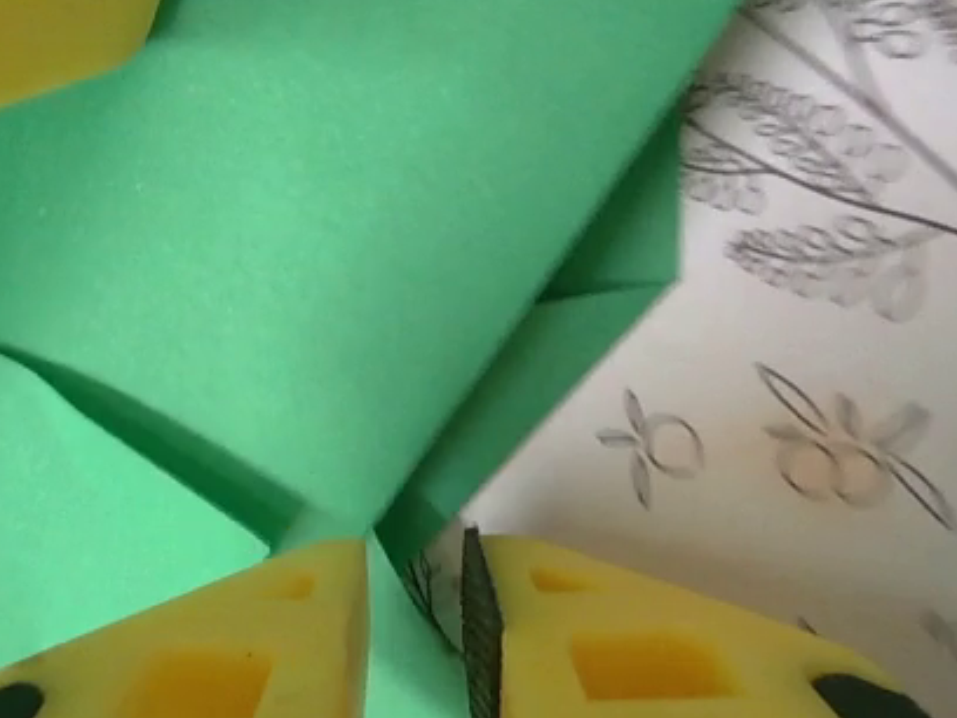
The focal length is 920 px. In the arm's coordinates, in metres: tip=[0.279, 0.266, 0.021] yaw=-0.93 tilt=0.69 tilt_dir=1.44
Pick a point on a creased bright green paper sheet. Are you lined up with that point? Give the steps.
Creased bright green paper sheet: at (301, 252)
Where the gripper would land if it went straight down: (470, 548)
Offset right in the picture ≈ -0.013 m
Offset up in the picture ≈ 0.033 m
Picture right, in the arm's axes = (cos(yaw), sin(yaw)) = (cos(-0.93), sin(-0.93)) = (0.598, -0.802)
Picture up, in the arm's axes = (-sin(yaw), cos(yaw)) = (0.802, 0.598)
Move = offset right * picture right + offset up * picture up = -0.013 * (0.598, -0.802) + 0.033 * (0.802, 0.598) = (0.019, 0.030) m
Goal = tip + move = (0.279, 0.266) + (0.019, 0.030) = (0.298, 0.296) m
Length of the move = sqrt(0.019^2 + 0.030^2) = 0.036 m
Lined up (within 0.02 m)? 0.036 >= 0.02, so no
